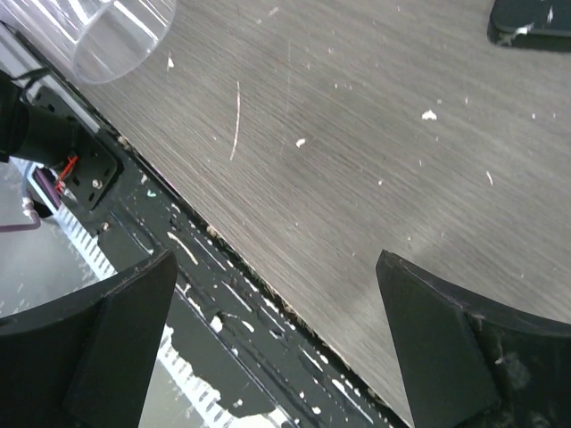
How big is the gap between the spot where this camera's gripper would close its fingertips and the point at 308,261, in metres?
0.151

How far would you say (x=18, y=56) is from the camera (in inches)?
20.02

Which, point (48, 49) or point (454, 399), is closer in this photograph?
point (454, 399)

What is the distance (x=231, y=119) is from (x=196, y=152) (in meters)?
0.050

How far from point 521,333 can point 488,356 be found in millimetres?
12

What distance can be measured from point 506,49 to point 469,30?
31 mm

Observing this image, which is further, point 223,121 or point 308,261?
point 223,121

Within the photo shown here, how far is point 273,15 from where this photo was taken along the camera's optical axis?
336 mm

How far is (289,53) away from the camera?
325 millimetres

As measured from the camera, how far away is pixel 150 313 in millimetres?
121

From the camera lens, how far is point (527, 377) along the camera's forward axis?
60 millimetres

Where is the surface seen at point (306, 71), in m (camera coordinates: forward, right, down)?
(0.316, 0.023, -0.132)

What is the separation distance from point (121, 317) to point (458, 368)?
0.090 m

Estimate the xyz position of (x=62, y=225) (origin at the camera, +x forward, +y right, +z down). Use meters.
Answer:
(0.427, -0.268, 0.009)

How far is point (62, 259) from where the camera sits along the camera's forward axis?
1.375 feet

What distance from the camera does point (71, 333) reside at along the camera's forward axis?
76mm

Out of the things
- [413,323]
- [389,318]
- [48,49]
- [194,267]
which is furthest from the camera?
[48,49]

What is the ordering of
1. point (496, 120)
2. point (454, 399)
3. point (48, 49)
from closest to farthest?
point (454, 399)
point (496, 120)
point (48, 49)

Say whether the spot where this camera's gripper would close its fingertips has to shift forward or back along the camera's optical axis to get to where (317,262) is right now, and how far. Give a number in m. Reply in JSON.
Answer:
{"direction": "forward", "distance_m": 0.144}

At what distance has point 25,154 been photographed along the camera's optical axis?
37.8cm

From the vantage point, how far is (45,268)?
1.411 feet

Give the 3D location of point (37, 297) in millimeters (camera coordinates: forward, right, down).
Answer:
(430, -301, 98)

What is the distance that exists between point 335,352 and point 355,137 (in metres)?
0.176

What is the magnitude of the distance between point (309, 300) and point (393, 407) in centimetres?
10.0

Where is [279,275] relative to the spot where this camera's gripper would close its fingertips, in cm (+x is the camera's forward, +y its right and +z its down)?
(15.7, 0.1, 3.2)

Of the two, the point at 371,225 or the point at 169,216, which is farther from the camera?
the point at 169,216

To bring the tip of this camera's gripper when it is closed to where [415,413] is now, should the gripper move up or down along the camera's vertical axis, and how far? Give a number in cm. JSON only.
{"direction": "down", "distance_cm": 4.4}
